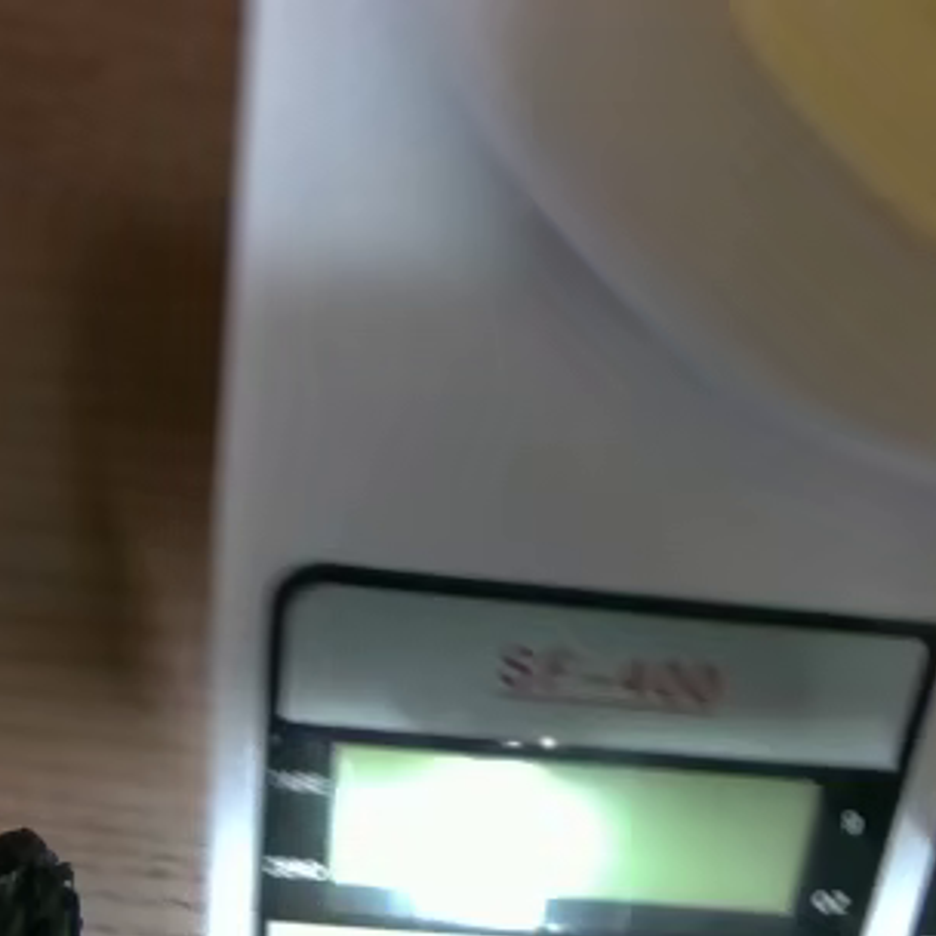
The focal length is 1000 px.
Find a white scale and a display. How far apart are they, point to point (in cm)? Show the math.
White scale: pixel (666, 651), depth ≈ 10.0 cm
Display: pixel (481, 832), depth ≈ 10.6 cm
Offset in the image plane ≈ 2.7 cm
Depth offset = 10.6 - 10.0 = 0.6 cm
Total distance = sqrt(offset in the image plane^2 + depth offset^2) = sqrt(2.7^2 + 0.6^2) = 2.8 cm
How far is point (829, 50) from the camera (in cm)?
7.6
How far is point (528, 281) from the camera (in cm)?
9.0
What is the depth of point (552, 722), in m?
0.102
